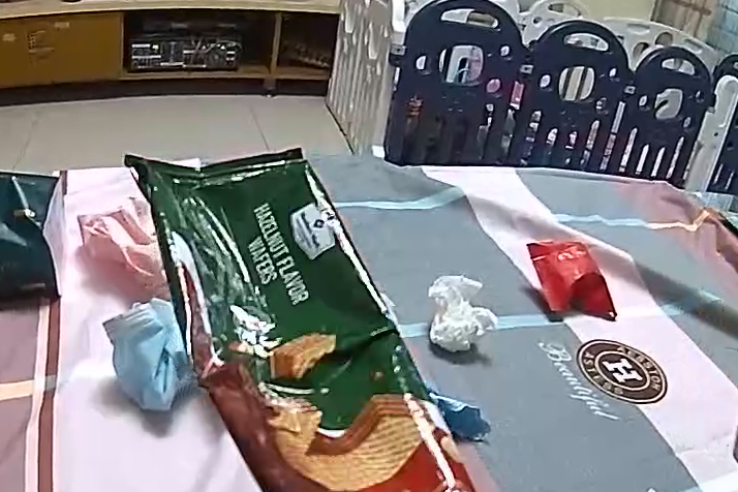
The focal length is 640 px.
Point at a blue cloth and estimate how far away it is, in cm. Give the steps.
Location: (148, 347)
Opposite edges: (133, 306), (165, 410)
Span in pixels = sqrt((165 - 133)**2 + (410 - 306)**2) = 109 px
True span ~ 6.6 cm
Distance = focal length * true span / span in pixels = 640 * 6.6 / 109 = 38.8 cm
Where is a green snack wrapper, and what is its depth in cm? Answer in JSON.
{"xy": [303, 362], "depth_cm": 10.4}
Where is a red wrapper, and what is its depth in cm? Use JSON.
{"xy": [573, 282], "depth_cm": 53.3}
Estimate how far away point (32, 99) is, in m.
2.136
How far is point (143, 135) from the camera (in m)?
1.944
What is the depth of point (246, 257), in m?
0.113
